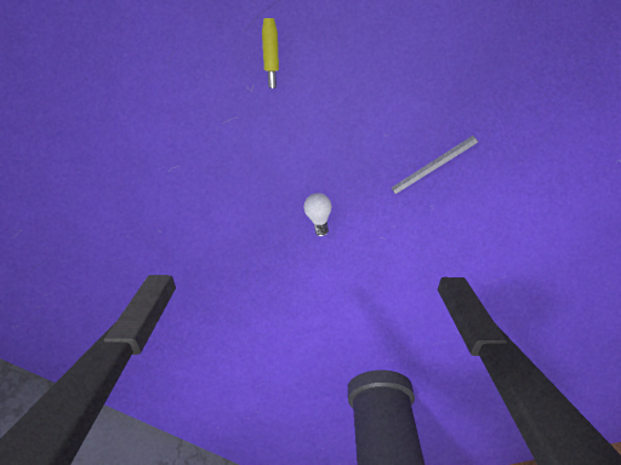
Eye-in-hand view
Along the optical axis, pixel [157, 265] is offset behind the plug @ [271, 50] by 5 inches.
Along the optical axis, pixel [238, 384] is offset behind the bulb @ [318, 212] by 8 inches.
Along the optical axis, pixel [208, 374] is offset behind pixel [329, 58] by 9 inches.
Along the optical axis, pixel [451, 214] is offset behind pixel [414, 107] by 2 inches.
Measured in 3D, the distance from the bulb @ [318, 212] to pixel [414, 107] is 4 inches.
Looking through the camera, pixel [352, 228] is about 11 inches away.
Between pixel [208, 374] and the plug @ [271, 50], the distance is 16 inches.
